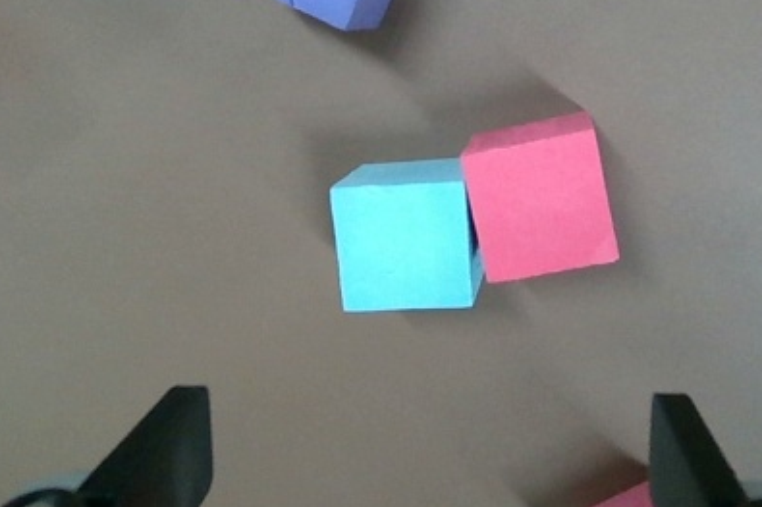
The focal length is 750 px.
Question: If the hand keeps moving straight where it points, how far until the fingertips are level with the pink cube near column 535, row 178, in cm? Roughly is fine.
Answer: 16 cm along the approach axis.

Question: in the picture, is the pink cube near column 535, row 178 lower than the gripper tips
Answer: No.

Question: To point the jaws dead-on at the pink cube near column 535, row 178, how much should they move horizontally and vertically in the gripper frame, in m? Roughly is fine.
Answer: It's 0.03 m to the right and 0.04 m up in the gripper's frame.

